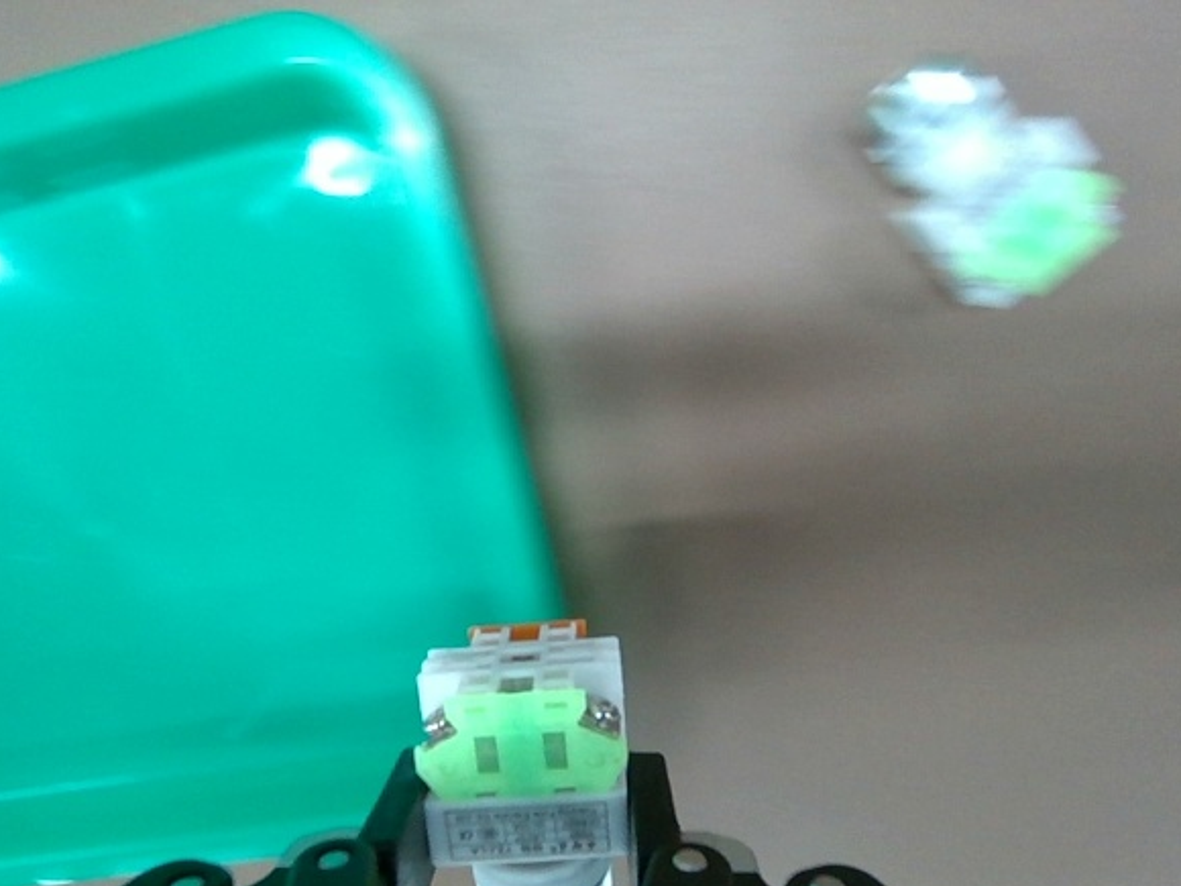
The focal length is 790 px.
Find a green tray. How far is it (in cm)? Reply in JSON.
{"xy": [229, 483], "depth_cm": 27.9}
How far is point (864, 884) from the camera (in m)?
0.108
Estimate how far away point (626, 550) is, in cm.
27.6
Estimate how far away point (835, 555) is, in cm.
27.0
